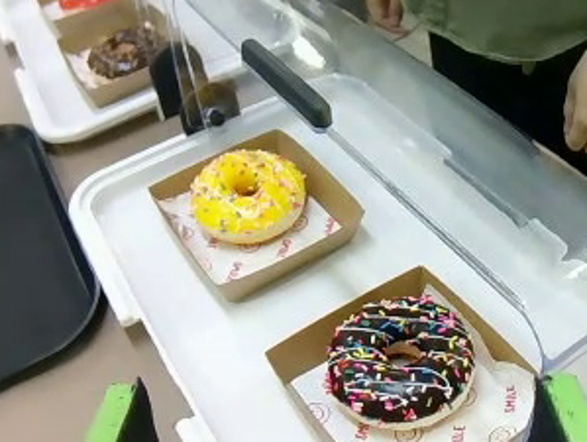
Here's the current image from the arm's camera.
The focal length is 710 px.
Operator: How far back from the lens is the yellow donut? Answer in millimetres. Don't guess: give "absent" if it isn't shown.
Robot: approx. 589 millimeters
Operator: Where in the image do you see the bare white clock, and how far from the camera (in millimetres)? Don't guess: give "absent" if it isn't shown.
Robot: absent
